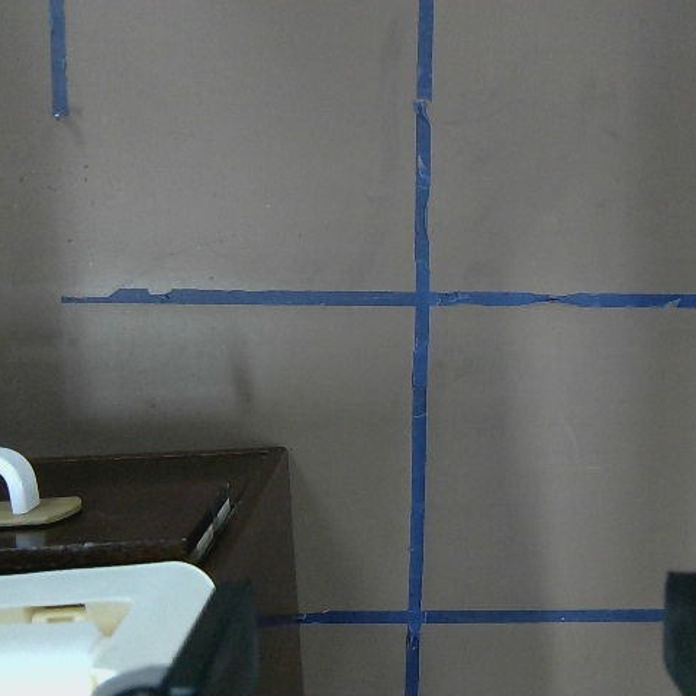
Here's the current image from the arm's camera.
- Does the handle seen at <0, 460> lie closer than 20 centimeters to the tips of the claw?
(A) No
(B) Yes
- (A)
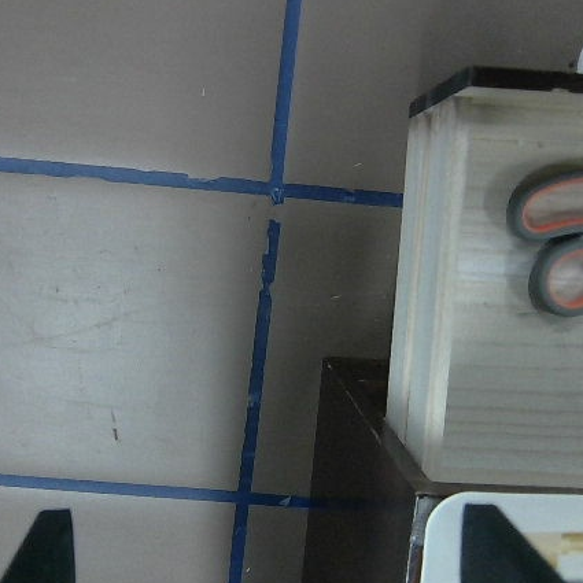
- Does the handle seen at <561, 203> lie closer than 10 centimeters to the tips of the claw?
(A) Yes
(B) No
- (B)
